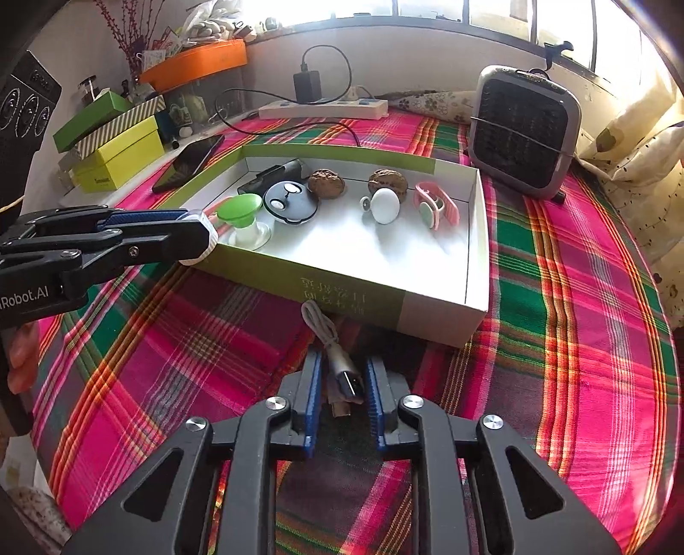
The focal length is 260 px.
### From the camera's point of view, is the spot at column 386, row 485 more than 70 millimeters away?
yes

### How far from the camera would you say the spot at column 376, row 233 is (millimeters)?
183 millimeters

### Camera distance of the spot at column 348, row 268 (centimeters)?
16.4 centimeters

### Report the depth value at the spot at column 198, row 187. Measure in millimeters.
209 millimeters

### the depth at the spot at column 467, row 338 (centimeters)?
11.6 centimeters

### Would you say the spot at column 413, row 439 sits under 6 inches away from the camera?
yes

